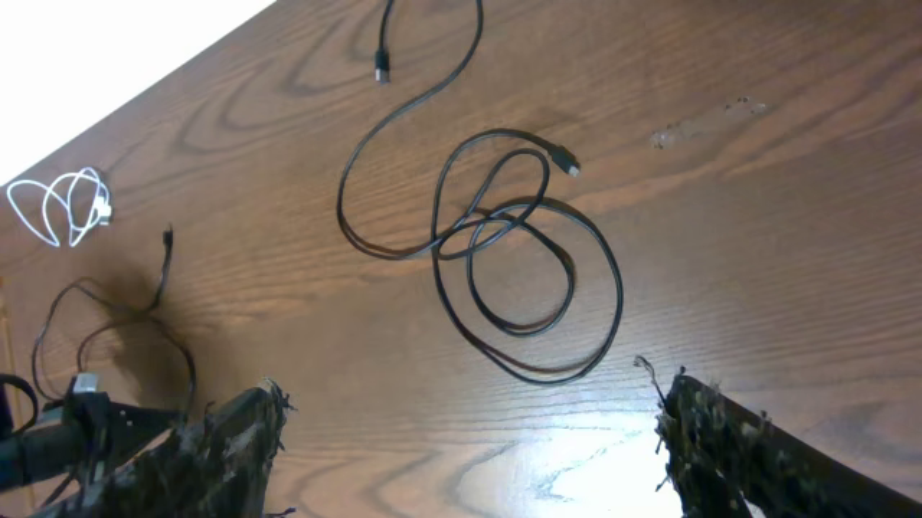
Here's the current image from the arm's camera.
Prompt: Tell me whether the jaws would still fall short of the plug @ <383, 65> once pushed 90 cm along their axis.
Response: no

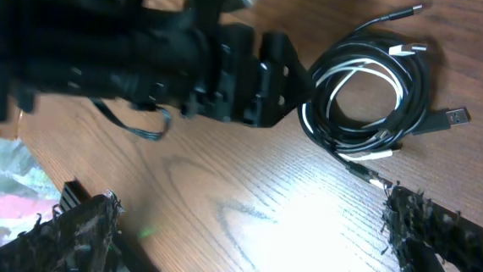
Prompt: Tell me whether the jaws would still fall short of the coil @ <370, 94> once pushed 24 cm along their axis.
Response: no

